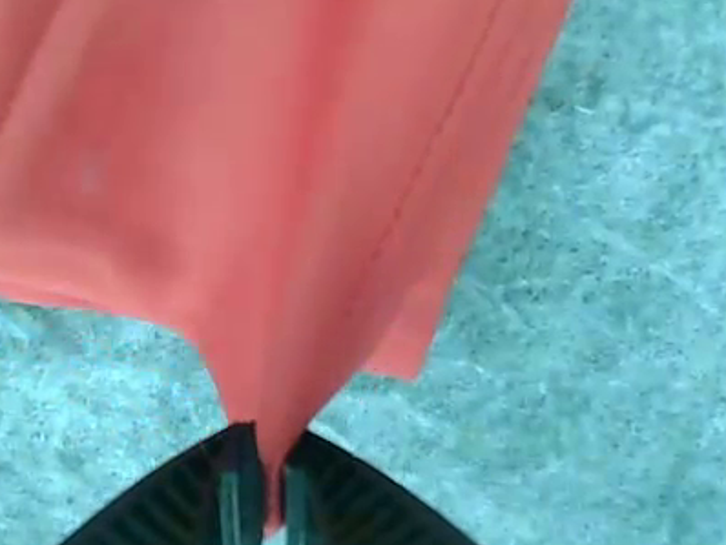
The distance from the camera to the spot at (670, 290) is 0.187 meters.
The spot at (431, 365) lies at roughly 0.186 meters from the camera.
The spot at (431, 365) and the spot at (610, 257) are 0.045 meters apart.
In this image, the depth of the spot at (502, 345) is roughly 0.187 meters.
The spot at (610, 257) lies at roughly 0.181 meters from the camera.
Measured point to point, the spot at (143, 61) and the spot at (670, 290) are 0.122 meters apart.
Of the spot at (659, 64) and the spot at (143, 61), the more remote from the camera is the spot at (659, 64).
